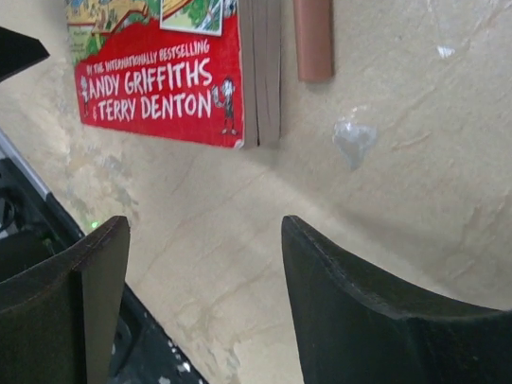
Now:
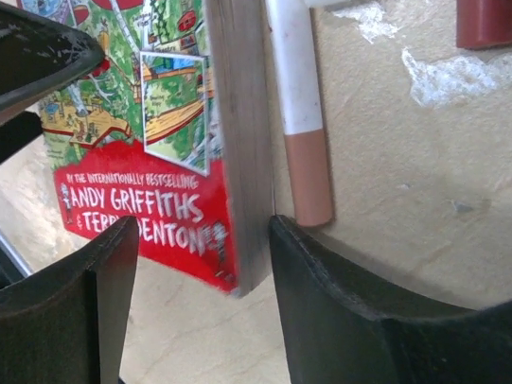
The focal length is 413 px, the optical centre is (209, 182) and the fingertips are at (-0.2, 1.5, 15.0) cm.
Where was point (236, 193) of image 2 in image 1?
[247, 47]
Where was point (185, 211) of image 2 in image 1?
[195, 77]
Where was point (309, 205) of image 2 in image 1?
[311, 63]
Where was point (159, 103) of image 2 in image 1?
out of view
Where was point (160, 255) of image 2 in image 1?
[167, 131]
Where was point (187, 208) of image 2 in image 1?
[198, 73]
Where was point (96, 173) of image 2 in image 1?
[113, 60]
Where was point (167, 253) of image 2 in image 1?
[175, 125]
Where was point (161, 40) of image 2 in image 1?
out of view
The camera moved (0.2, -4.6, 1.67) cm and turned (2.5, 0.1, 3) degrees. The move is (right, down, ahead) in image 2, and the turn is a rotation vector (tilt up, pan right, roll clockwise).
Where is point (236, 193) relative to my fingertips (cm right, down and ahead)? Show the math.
Same point in image 1: (247, 47)
Lens distortion: small
Corrected for the turn = (247, 47) rotated by (-2.5, -0.1, -3) degrees = (239, 65)
Shift in y = 65 − 193 = -128 px
Pixels from centre = 65 − 182 = -117 px
Depth = (focal length × move down − pixels from centre × move ahead) ÷ shift = (413 × (-4.6) − (-117) × 1.67) ÷ (-128) = (-1899.8 − (-195.39)) ÷ (-128) = -1704.41 ÷ (-128) = 13.3 cm
Right of the camera = (x − centre x) × depth ÷ focal length = (236 − 209) × 13.3 ÷ 413 = 0.9 cm
Down from the camera = (y − centre y) × depth ÷ focal length = (193 − 182) × 13.3 ÷ 413 = 0.4 cm
Offset = (right, down, depth) − fingertips = (0.9, 0.4, 13.3) − (-0.2, 1.5, 15.0) = (1.1, -1.1, -1.7) cm
Is that point where the fingertips would close? no
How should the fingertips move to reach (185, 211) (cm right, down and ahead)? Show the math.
Same point in image 1: (195, 77)
Lens distortion: small
Corrected for the turn = (195, 77) rotated by (-2.5, -0.1, -3) degrees = (189, 97)
Shift in y = 97 − 211 = -114 px
Pixels from centre = 97 − 182 = -85 px
Depth = (focal length × move down − pixels from centre × move ahead) ÷ shift = (413 × (-4.6) − (-85) × 1.67) ÷ (-114) = (-1899.8 − (-141.95)) ÷ (-114) = -1757.85 ÷ (-114) = 15.4 cm
Right of the camera = (x − centre x) × depth ÷ focal length = (185 − 209) × 15.4 ÷ 413 = -0.9 cm
Down from the camera = (y − centre y) × depth ÷ focal length = (211 − 182) × 15.4 ÷ 413 = 1.1 cm
Offset = (right, down, depth) − fingertips = (-0.9, 1.1, 15.4) − (-0.2, 1.5, 15.0) = (-0.7, -0.4, 0.4) cm
Is that point where the fingertips would close? maybe
